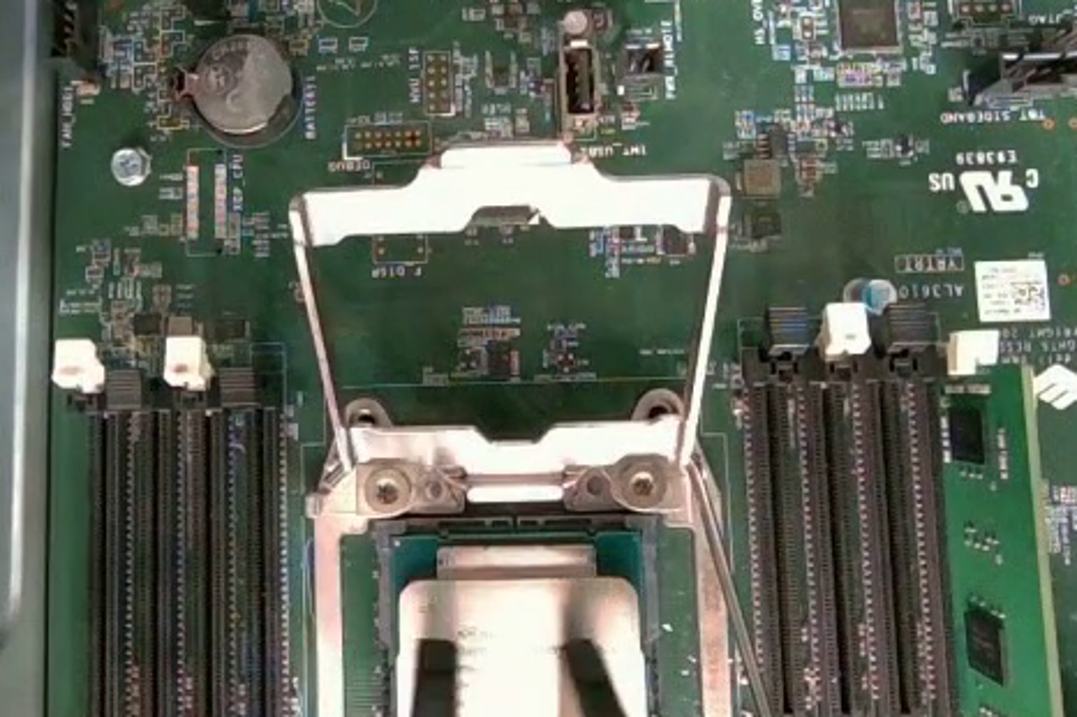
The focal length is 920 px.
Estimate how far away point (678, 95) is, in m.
0.178
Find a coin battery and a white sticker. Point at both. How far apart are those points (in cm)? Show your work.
Coin battery: pixel (241, 82), depth ≈ 17.8 cm
White sticker: pixel (1013, 287), depth ≈ 17.0 cm
Gap in the image plane ≈ 15.1 cm
Depth gap = 17.8 - 17.0 = 0.8 cm
Total distance = sqrt(gap in the image plane^2 + depth gap^2) = sqrt(15.1^2 + 0.8^2) = 15.1 cm
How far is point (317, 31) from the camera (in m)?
0.184
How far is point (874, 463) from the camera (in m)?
0.164
